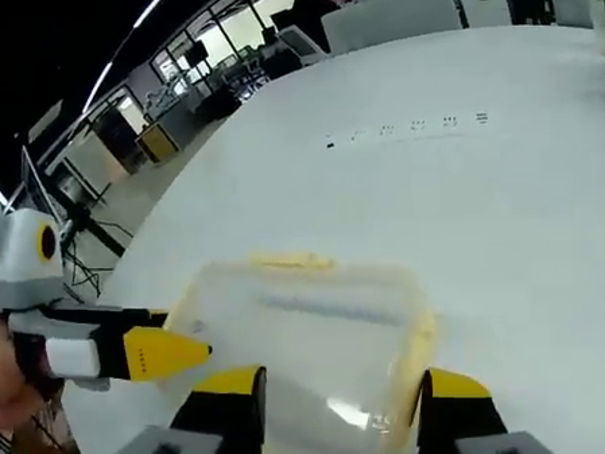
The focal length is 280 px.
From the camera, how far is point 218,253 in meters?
0.354

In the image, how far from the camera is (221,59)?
4.934m

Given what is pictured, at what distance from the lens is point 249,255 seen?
1.048 ft

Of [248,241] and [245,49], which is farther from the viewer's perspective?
[245,49]

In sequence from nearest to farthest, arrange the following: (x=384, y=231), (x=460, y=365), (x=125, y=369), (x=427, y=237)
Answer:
(x=125, y=369), (x=460, y=365), (x=427, y=237), (x=384, y=231)

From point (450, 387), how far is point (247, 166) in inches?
18.67

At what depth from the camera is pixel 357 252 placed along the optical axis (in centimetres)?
24.5

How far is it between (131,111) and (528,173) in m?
6.993

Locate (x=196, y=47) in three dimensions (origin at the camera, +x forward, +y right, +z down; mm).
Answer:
(3559, -1744, -2768)

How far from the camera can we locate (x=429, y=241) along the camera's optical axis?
21.4 centimetres

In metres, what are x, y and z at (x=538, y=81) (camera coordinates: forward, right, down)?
(0.279, 0.352, -0.233)

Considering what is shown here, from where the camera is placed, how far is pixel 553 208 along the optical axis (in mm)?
165

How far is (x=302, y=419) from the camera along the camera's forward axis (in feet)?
0.491

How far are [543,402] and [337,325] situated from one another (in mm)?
147

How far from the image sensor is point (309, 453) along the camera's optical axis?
5.21 inches

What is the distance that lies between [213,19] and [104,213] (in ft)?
14.226

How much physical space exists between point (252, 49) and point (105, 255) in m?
4.131

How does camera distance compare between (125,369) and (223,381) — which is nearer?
(223,381)

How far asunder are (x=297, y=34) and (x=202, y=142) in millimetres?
2613

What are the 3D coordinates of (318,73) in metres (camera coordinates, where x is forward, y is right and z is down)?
(0.770, 0.037, -0.466)

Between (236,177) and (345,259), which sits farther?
(236,177)

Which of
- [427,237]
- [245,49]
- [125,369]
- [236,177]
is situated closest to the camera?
[125,369]

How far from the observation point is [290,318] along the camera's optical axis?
0.206m
